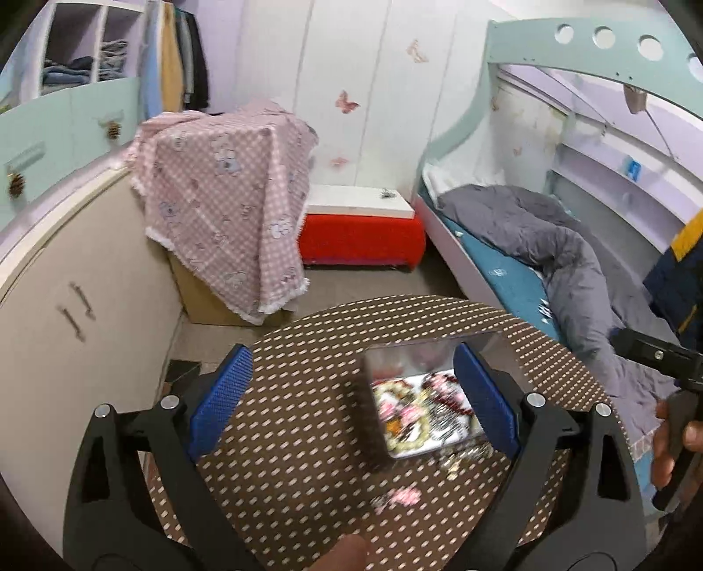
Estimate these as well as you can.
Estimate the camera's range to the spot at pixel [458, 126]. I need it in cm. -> 137.4 centimeters
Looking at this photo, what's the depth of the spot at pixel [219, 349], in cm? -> 100.3 centimeters
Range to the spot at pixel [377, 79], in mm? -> 1178 millimeters
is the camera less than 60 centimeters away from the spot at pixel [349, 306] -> Yes
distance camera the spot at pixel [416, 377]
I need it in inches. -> 10.2 inches
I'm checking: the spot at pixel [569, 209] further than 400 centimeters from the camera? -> No
